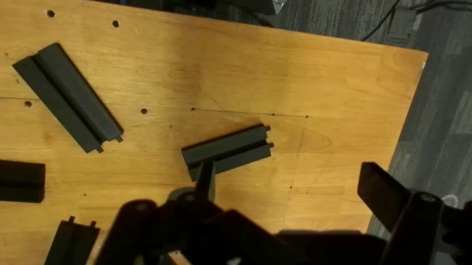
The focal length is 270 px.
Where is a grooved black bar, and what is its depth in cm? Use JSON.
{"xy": [22, 175], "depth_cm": 42.0}
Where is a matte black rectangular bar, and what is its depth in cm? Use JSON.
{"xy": [27, 68], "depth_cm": 36.9}
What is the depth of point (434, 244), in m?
0.083
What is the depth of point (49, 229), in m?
0.465
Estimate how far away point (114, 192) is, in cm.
46.8
